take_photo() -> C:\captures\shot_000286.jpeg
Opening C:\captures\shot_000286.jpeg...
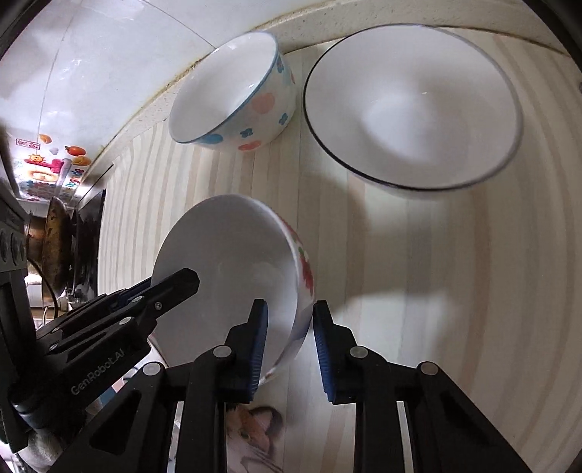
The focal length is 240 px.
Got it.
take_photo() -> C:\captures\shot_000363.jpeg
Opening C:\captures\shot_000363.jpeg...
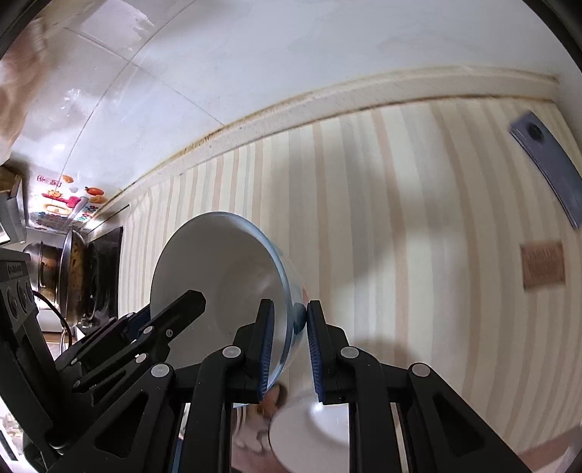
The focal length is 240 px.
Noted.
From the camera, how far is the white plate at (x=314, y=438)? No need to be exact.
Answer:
8 inches.
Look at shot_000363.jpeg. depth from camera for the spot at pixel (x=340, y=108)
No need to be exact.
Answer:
10 inches.
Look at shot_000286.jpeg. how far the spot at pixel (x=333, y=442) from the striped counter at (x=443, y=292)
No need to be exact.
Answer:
5 inches.
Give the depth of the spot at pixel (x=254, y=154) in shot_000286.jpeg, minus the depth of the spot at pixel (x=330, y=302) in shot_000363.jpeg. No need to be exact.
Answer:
-2 inches.
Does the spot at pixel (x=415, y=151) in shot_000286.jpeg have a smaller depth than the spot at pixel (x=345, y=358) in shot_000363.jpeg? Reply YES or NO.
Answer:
NO.
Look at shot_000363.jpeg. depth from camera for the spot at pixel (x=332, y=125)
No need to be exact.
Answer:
11 inches.
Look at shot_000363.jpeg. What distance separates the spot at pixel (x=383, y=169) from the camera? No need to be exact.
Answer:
9 inches.
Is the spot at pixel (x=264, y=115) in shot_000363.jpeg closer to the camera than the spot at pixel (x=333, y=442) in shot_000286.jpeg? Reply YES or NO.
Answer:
NO.
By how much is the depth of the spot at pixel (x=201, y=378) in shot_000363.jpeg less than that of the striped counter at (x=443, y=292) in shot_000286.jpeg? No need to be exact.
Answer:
2 inches.
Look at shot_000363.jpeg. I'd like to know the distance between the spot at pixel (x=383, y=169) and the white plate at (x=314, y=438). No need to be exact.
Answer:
13 inches.
